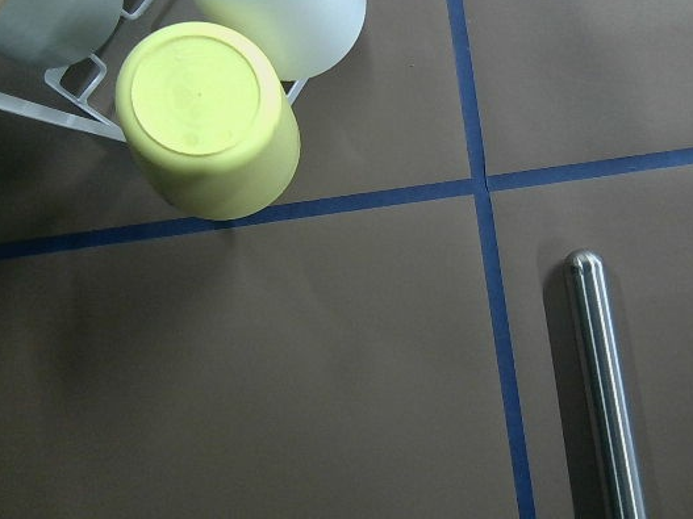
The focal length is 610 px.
If the cup had to be moved to sit on the centre marker, should it go right or left?
(a) left
(b) right
-> b
Suppose two copies of the cup slid sideways at the same speed in opposite directions. Which way, left or right, is the one that exits the photo first going?
(a) right
(b) left
-> b
